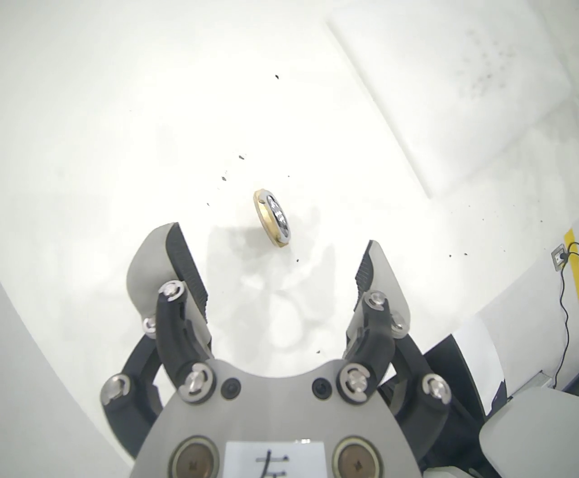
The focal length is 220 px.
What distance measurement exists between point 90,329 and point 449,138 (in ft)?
1.25

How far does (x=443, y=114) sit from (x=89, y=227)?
1.131ft

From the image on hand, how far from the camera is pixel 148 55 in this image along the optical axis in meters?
0.17

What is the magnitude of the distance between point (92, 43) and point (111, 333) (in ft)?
0.81

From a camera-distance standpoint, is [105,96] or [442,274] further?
[442,274]

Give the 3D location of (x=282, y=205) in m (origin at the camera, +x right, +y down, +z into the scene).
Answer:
(0.001, -0.031, 0.193)

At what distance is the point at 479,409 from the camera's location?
58.4 centimetres

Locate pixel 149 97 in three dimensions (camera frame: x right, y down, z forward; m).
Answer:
(-0.109, -0.118, 0.172)

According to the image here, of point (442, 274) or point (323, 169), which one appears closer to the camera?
point (323, 169)

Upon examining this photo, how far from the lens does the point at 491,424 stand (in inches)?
10.84

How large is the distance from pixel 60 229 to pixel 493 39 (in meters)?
0.49

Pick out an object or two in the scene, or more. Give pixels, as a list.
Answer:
- lock (272, 218)

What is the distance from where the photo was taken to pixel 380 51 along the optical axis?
0.20 m

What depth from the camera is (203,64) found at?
177 millimetres

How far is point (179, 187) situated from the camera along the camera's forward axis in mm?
179

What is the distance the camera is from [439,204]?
216 millimetres

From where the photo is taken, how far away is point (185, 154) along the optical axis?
0.586ft

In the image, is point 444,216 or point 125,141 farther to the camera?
point 444,216
